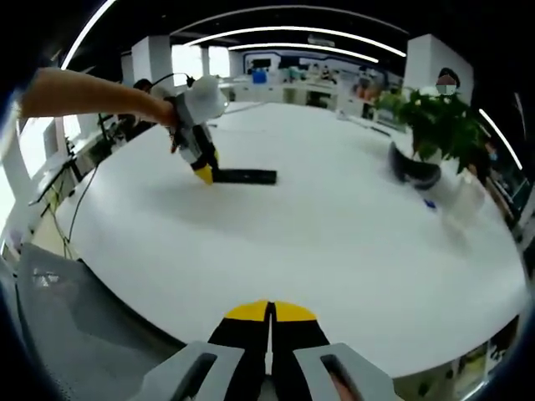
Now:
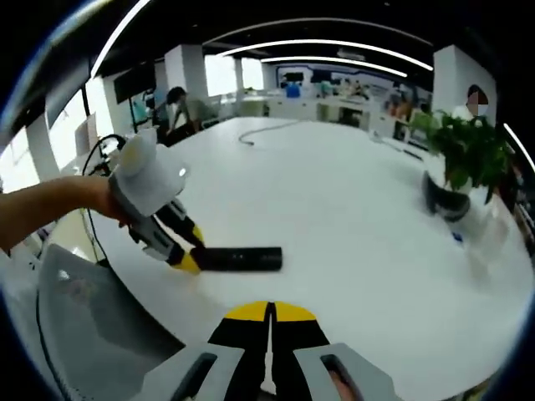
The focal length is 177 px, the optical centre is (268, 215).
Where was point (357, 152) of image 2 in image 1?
[324, 130]
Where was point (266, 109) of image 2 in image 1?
[232, 95]
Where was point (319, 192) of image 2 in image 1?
[288, 166]
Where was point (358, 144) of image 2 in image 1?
[325, 122]
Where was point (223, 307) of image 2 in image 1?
[199, 286]
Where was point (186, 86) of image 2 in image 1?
[152, 77]
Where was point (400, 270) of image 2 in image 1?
[377, 236]
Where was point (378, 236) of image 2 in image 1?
[350, 204]
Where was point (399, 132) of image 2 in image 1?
[368, 113]
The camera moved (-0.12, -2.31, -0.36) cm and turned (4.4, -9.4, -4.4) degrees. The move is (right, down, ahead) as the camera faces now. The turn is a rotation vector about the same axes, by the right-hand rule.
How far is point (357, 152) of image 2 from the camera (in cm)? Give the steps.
Match in image 1: (324, 130)
Lens distortion: too large to triangulate
Estimated depth ~ 58.5 cm
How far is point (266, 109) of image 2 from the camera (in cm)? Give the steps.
Match in image 1: (232, 95)
Lens distortion: too large to triangulate
Estimated depth ~ 262.1 cm
